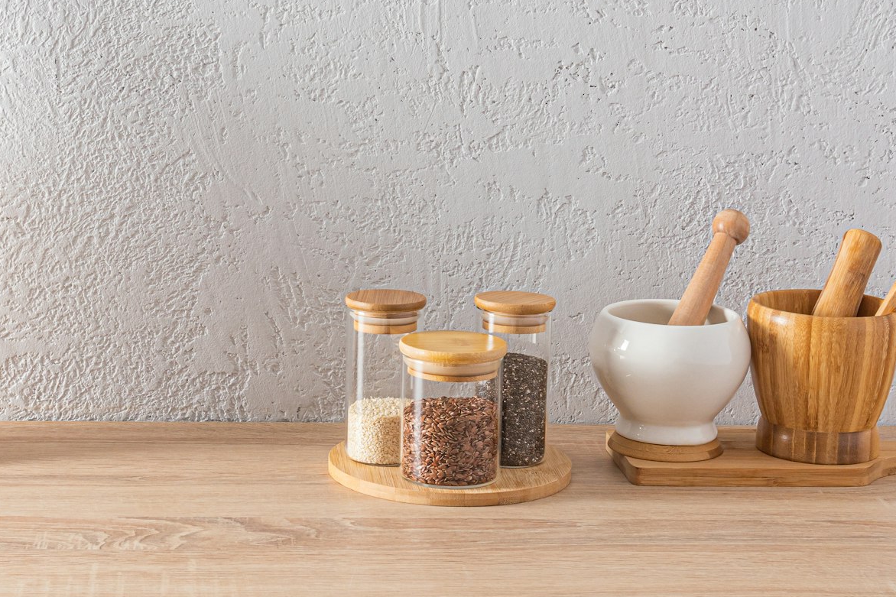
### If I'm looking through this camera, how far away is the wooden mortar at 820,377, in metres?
1.240 metres

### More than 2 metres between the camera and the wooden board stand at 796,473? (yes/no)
no

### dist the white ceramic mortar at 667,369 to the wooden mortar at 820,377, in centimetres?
11.2 centimetres

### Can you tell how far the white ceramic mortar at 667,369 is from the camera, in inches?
48.6 inches

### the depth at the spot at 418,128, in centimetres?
137.0 centimetres

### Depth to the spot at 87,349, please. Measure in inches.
54.4 inches

